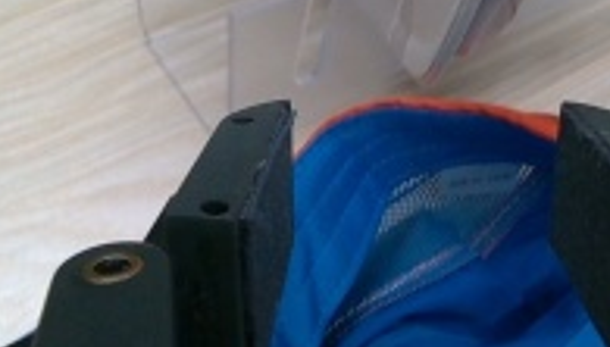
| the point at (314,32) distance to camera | 20.5 centimeters |
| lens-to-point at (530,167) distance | 19.9 centimeters |
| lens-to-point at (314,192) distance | 17.9 centimeters |
